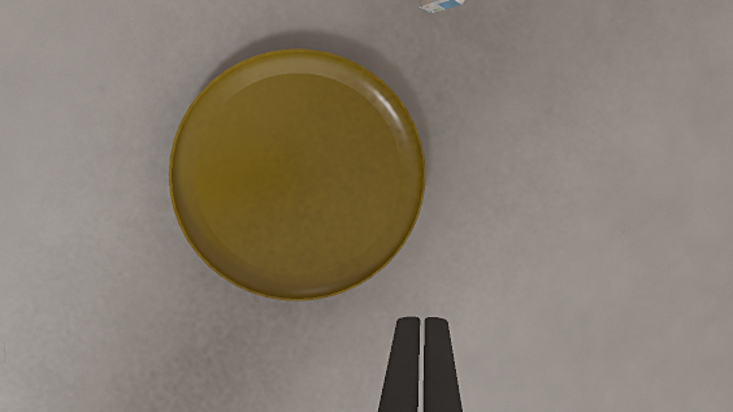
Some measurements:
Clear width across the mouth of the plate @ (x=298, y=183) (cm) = 13
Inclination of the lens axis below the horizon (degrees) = 74
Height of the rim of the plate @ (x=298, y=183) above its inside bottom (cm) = 1
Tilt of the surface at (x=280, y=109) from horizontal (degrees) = 0
